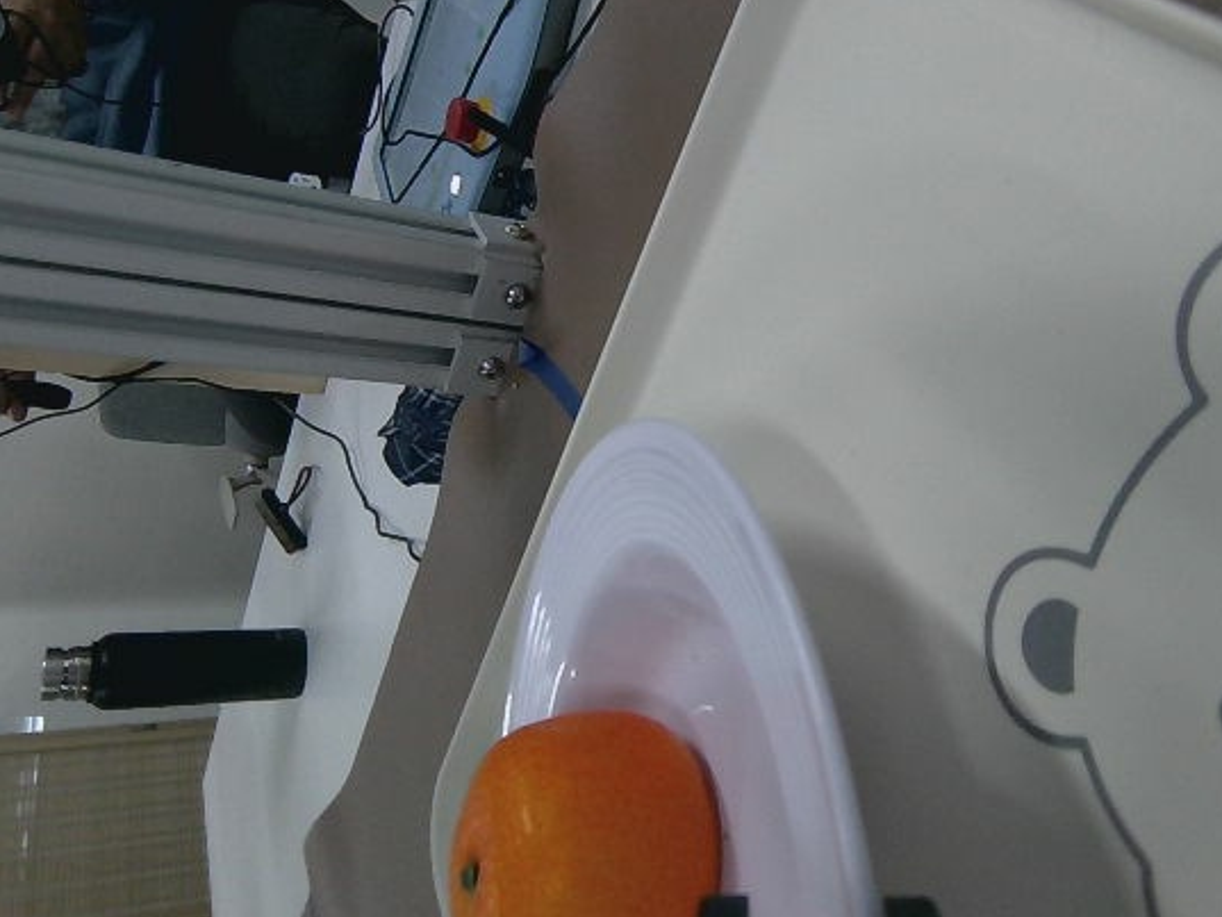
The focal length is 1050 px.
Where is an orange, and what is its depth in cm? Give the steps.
Pixel: (590, 815)
Opposite edges: (460, 823), (717, 823)
Span in pixels = 717 - 460 = 257 px
Real span ~ 5.7 cm
Distance from the camera = focal length * real span / span in pixels = 1050 * 5.7 / 257 = 23.3 cm
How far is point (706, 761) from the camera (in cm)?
23.7
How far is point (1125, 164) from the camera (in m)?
0.19
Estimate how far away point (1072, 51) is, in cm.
20.6
